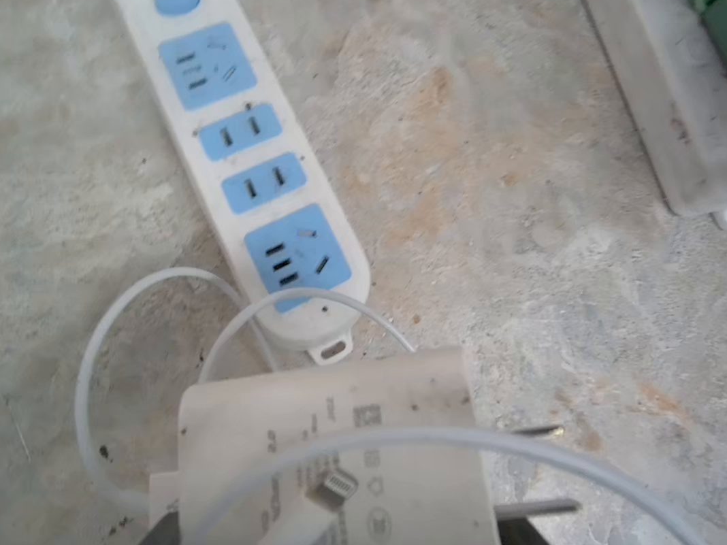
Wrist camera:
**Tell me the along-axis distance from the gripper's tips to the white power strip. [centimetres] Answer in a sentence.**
Along the gripper's pointing direction, the white power strip lies ahead of the fingertips by 13.6 cm.

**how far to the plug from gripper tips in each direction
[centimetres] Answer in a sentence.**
Seen from the gripper's frame, the fingertips reach the plug by moving 0.0 cm to the right, 1.9 cm up and 0.6 cm back.

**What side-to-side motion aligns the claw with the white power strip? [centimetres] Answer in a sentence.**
The side-to-side move that centers the gripper on the white power strip is 4.2 cm to the left.

